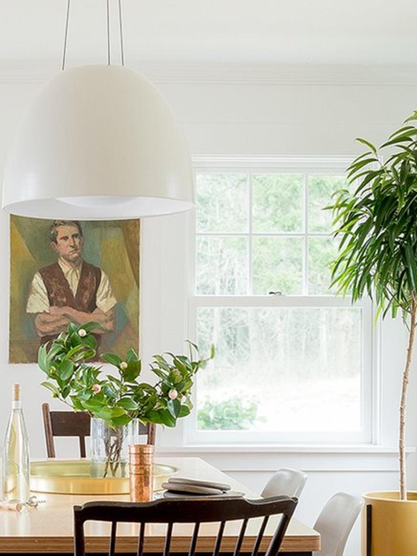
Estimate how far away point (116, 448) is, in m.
3.33
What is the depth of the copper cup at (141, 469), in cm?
282.8
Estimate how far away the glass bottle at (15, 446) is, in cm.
297.3
